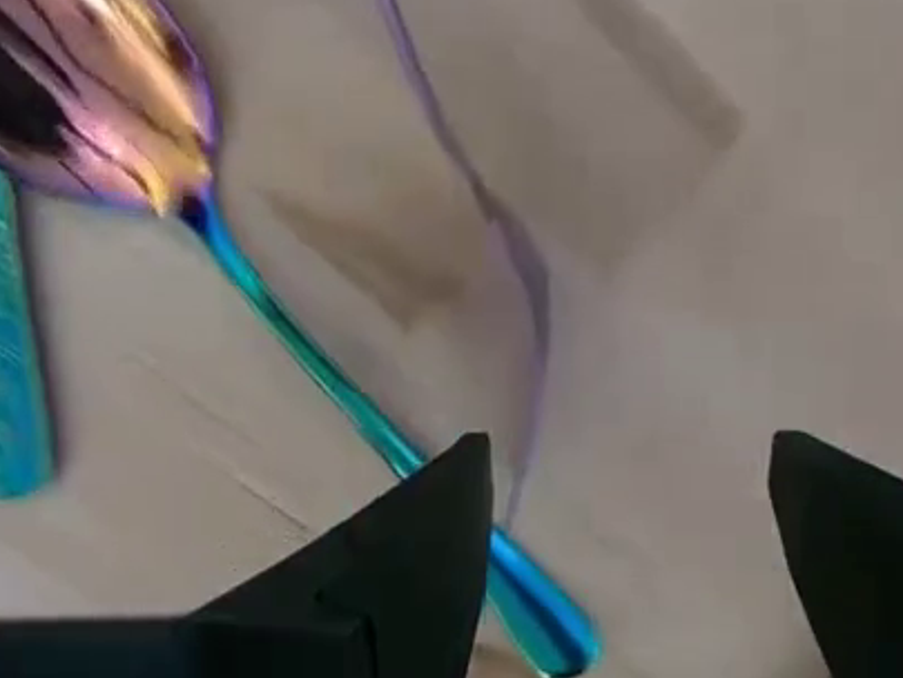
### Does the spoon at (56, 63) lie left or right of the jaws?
Left.

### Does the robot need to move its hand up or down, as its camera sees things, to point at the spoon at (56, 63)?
Up.

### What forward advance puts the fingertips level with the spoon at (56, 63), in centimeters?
4.2 cm.

